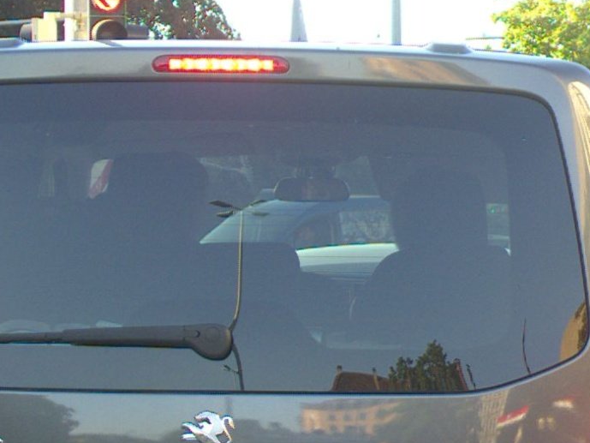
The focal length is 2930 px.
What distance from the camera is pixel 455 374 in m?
5.52

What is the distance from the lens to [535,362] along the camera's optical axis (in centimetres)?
561

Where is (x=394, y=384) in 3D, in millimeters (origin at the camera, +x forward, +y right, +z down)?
(5460, 184, 301)

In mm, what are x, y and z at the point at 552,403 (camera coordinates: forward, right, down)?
(5473, 481, 338)

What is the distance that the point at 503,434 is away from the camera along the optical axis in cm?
543

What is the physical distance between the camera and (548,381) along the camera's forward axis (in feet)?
17.9

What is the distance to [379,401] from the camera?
551 centimetres

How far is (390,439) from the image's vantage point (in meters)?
5.49

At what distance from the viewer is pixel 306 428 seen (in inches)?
217

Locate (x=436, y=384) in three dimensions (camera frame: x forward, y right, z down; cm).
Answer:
(550, 26, 30)

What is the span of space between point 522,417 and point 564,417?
87mm

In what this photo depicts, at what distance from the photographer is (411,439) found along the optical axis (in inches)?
217

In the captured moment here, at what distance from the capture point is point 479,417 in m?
5.48
